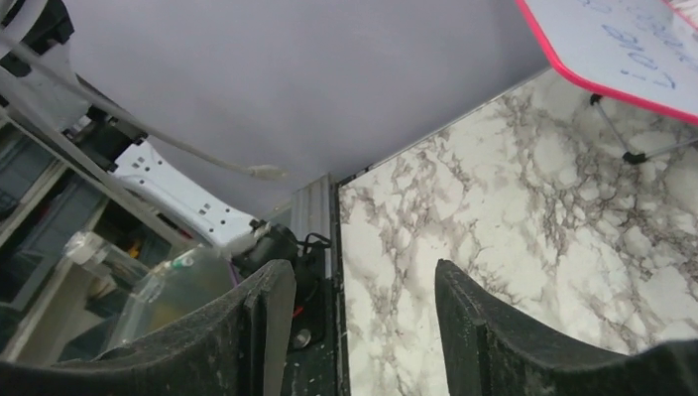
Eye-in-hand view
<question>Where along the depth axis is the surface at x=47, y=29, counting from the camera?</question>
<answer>Approx. 384 mm.</answer>
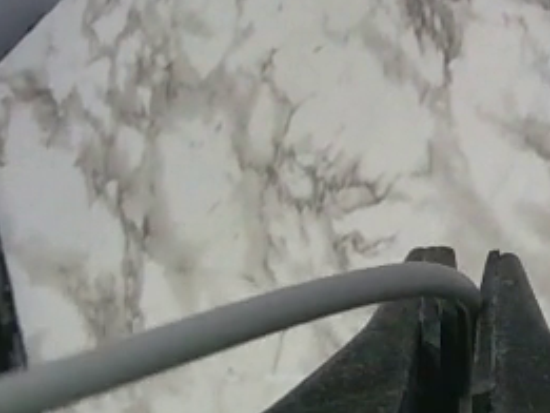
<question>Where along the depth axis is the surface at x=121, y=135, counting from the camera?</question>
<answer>Approx. 614 mm.</answer>
